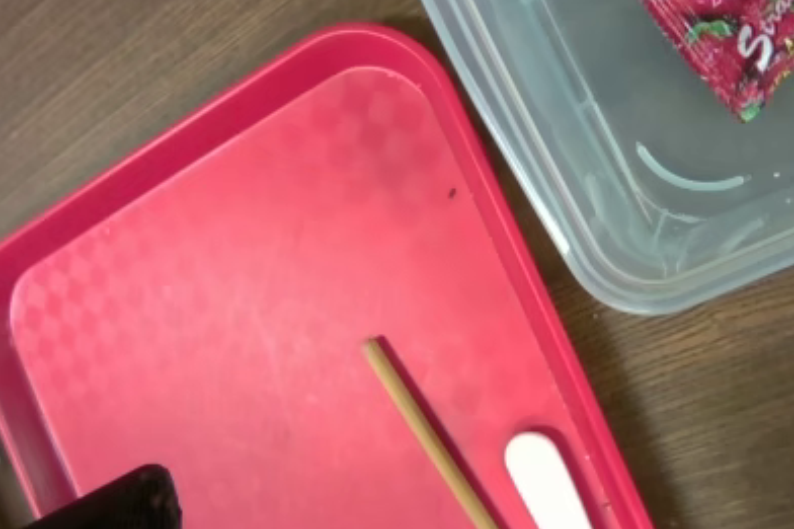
**How far apart sideways are the gripper tips and the chopstick, and in what direction in millimeters? No need to be exact. Digits only. Use signs: + is right.**
-49

**What advance is still needed to bring the fingertips level with the chopstick in millimeters? No need to be exact. Digits only.**
165

